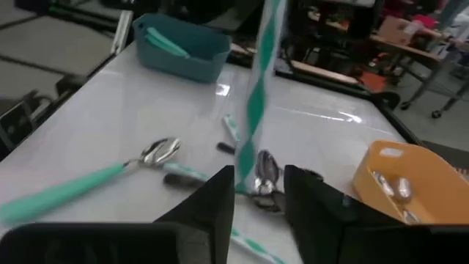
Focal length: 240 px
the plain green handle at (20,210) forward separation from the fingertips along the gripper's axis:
7.7 cm
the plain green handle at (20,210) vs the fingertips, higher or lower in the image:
lower
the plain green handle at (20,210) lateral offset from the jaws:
20.5 cm to the left
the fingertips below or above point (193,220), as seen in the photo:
above
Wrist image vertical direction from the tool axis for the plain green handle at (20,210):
down
